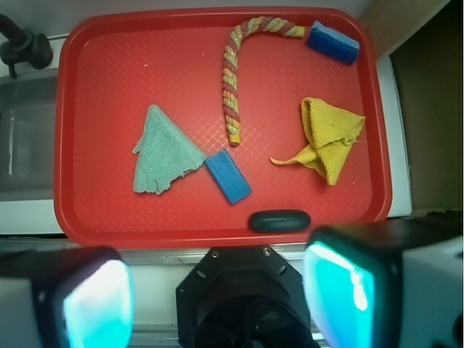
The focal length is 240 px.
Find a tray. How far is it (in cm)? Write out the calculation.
Location: (102, 109)
Edges: (55, 132), (383, 122)
Size in pixels = sqrt((383 - 55)**2 + (132 - 122)**2) = 328 px
Actual size ~ 40.7 cm
Distance from the camera = focal length * actual size / size in pixels = 240 * 40.7 / 328 = 29.8 cm
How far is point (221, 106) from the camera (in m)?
0.300
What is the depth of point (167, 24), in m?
0.301
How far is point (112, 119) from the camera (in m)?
0.294
